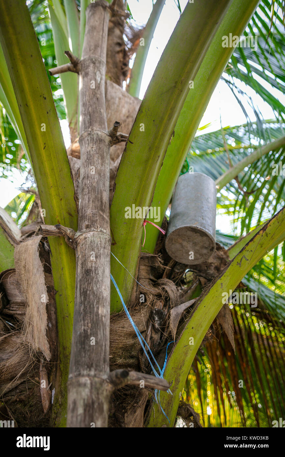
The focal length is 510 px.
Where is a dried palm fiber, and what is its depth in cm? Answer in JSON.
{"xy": [33, 294], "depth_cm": 105.6}
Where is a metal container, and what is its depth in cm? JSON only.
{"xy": [192, 219], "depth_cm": 121.4}
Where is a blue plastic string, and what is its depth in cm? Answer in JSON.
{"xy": [142, 344], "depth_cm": 102.0}
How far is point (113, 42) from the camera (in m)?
1.700
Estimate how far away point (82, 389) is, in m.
0.779
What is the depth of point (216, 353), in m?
1.450
